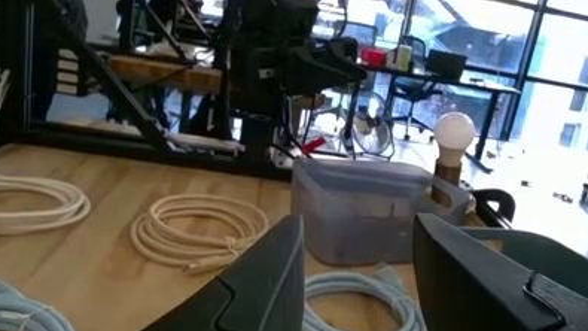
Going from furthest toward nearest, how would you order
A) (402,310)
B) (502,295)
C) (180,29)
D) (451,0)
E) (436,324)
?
(451,0)
(180,29)
(402,310)
(436,324)
(502,295)

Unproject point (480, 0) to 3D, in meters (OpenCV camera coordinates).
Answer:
(1.675, -1.480, 4.223)

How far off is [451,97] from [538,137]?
107.3cm

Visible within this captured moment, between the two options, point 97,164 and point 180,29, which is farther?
point 180,29

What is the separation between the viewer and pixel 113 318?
39.5cm

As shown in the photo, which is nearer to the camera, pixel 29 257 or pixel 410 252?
pixel 29 257

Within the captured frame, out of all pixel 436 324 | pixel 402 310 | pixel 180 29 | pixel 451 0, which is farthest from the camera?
pixel 451 0

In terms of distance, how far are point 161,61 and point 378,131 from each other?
7.295 ft

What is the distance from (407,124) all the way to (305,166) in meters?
3.60

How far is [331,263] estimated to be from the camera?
1.746 ft

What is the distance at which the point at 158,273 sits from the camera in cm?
46.9

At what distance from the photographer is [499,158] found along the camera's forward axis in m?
4.30

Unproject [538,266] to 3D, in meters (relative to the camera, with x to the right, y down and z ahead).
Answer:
(0.254, 0.104, 0.487)

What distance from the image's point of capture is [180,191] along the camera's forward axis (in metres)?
0.67

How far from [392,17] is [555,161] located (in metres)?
2.03

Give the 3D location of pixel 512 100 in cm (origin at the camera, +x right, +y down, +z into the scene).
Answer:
(199.5, -59.1, 427.8)

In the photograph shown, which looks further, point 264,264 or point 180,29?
point 180,29

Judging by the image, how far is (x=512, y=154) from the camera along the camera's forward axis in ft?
14.26

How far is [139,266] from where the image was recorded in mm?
476

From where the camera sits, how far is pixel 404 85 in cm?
401.3

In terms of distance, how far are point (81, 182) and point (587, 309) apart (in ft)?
2.17

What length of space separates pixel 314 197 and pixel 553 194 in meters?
4.12

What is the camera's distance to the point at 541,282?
7.3 cm
